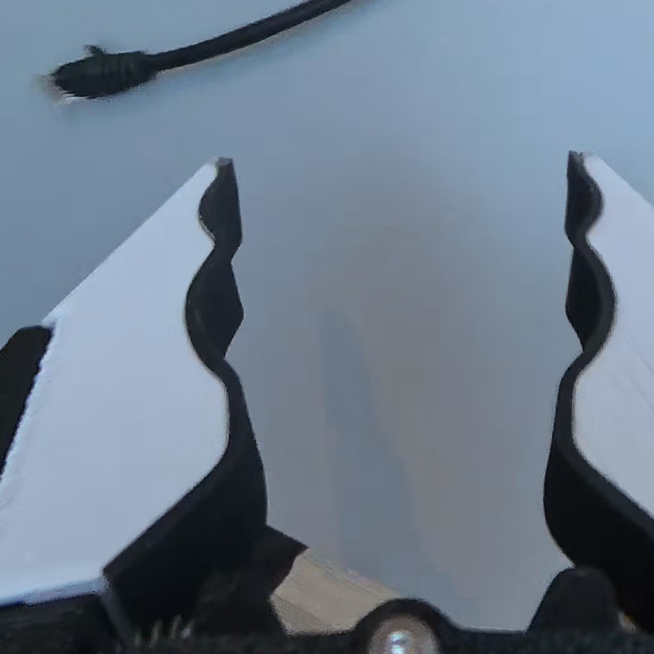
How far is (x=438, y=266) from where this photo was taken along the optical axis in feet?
0.642

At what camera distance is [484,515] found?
205 mm

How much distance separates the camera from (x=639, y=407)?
0.076 meters

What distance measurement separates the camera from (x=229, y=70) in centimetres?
21.2

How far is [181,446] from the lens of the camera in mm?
78

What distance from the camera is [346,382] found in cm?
21.6

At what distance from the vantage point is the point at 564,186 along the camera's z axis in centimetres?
17.5

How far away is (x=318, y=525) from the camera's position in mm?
230

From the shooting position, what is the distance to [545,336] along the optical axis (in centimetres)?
18.6
